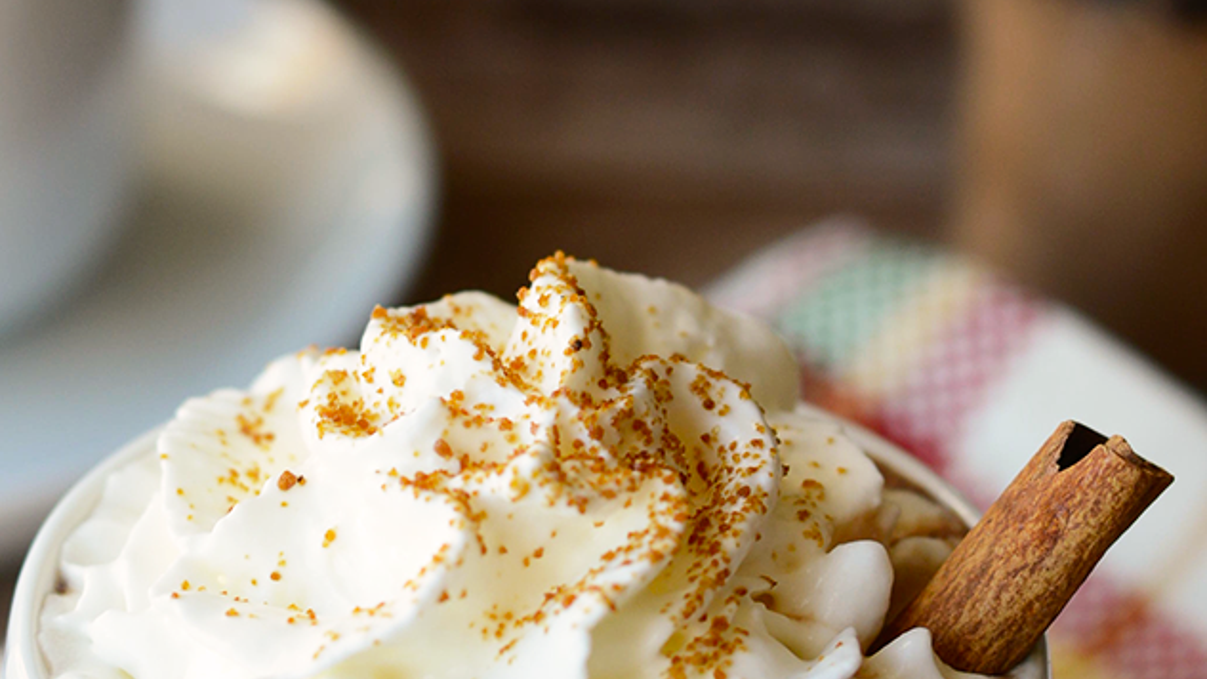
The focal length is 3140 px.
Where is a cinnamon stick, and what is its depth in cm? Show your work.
Pixel: (1032, 548)
Opposite edges: (937, 651), (1127, 445)
Apparent span = sqrt((1127 - 937)^2 + (651 - 445)^2) = 280 px
True span: about 2.4 cm
Distance from the camera = focal length * true span / apparent span = 3140 * 2.4 / 280 = 26.9 cm
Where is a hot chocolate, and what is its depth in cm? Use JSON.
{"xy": [521, 607], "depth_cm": 25.9}
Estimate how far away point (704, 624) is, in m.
0.259
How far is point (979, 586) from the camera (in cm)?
26.5
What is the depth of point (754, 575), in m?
0.266
